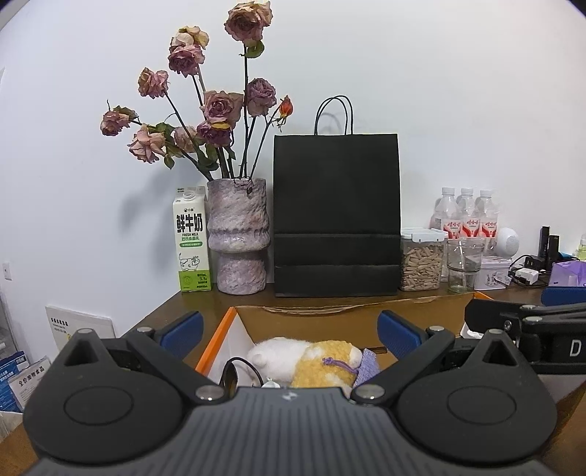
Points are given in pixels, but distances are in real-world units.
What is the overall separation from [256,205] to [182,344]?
17.25 inches

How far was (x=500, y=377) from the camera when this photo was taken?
5.2 cm

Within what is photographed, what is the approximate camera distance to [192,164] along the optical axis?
63.4 centimetres

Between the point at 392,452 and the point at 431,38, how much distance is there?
0.856 meters

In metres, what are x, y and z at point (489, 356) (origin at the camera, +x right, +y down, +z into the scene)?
(0.072, 0.040, 0.073)

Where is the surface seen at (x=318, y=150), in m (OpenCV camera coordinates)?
(0.054, -0.184, 0.508)

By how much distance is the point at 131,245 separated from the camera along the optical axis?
683 mm

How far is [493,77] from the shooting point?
51.6 centimetres

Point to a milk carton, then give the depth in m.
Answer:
[192,245], 0.565 m

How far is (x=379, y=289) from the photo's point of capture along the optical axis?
0.525 meters

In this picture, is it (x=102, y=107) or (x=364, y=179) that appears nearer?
(x=364, y=179)

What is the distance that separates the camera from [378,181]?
0.496 metres

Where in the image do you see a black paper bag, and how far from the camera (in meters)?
(336, 216), 0.519 meters

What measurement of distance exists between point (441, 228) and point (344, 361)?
18.58 inches

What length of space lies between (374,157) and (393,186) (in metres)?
0.066

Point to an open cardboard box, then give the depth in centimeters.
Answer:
[329,311], 31.3 centimeters

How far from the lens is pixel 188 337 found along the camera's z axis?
0.123 meters

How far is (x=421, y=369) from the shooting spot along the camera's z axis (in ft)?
0.221

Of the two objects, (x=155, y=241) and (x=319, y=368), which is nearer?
(x=319, y=368)
